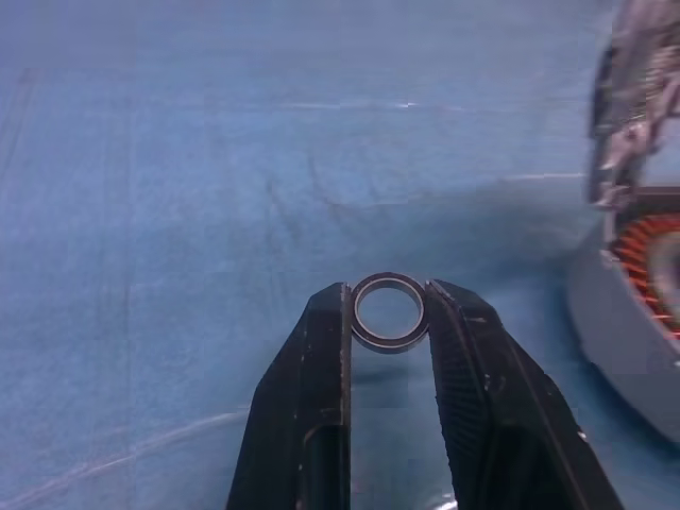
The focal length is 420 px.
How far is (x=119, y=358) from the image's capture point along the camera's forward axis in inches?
4.37

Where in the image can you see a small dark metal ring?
[390,311]

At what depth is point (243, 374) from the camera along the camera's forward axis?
0.11 meters

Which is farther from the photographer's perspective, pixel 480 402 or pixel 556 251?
pixel 556 251

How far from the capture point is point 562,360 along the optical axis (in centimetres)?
12.8

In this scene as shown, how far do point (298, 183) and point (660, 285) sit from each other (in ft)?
0.41

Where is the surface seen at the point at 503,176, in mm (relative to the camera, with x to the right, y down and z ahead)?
(75, -37, 188)

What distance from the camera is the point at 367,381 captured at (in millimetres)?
114

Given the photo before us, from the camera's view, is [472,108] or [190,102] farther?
[472,108]

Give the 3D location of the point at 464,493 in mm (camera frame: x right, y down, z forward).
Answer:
(21, 39, 69)

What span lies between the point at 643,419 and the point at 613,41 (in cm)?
10.3

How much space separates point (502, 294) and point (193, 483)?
0.356ft

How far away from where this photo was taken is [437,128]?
0.21 meters

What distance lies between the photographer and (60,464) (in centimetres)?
9.4

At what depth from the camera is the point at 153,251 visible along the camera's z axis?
0.443 ft

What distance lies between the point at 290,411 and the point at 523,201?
15.4 cm

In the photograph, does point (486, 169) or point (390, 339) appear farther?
point (486, 169)

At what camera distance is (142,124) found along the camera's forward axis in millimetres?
177
